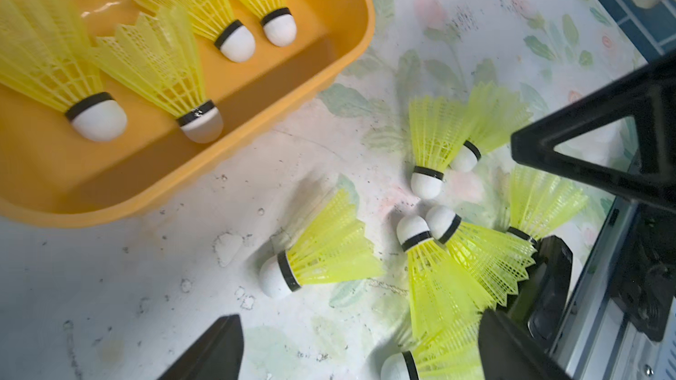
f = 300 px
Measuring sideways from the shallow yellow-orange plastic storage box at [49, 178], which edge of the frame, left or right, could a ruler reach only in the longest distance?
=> Right.
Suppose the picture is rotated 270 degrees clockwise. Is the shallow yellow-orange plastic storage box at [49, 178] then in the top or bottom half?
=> Bottom.
